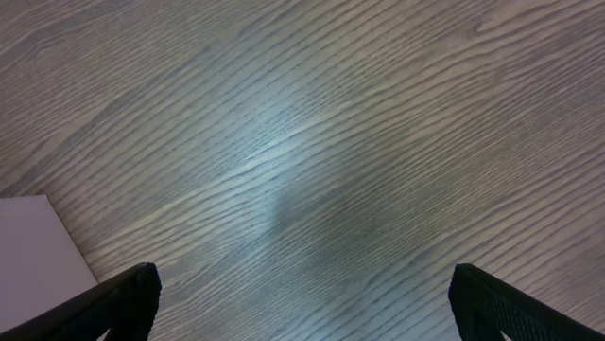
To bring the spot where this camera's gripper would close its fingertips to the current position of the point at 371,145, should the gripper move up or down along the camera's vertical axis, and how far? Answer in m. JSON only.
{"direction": "up", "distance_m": 0.059}

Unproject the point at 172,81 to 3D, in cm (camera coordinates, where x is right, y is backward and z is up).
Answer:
(-12.9, -30.9, 8.8)

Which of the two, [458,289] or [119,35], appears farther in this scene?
[119,35]

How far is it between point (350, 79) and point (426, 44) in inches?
3.37

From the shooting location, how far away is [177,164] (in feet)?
1.010

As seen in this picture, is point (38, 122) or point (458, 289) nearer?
point (458, 289)

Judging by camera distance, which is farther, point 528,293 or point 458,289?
point 528,293

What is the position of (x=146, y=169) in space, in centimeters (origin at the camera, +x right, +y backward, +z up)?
(-15.4, -30.8, 0.0)

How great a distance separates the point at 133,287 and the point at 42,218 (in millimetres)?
287

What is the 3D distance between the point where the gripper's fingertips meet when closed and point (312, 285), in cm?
22.7

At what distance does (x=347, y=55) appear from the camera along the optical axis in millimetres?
309

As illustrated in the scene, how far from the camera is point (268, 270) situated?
0.306 m

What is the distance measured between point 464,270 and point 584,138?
33.2 cm

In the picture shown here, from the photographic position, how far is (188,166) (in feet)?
1.010

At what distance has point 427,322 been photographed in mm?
305

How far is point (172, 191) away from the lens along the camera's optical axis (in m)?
0.308

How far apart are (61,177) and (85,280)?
0.106 metres

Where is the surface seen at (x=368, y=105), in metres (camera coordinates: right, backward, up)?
(0.069, -0.308, 0.064)

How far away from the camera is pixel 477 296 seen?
0.262 feet

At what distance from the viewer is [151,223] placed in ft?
1.008

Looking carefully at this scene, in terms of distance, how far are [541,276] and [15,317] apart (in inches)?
18.06

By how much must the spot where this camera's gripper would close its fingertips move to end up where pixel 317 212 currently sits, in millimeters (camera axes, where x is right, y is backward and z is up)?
(18, -212, -9)

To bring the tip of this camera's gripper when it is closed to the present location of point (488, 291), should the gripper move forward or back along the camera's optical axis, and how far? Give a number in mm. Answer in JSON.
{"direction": "back", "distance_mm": 19}

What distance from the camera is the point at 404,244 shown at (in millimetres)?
306

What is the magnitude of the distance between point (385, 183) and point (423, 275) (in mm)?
99
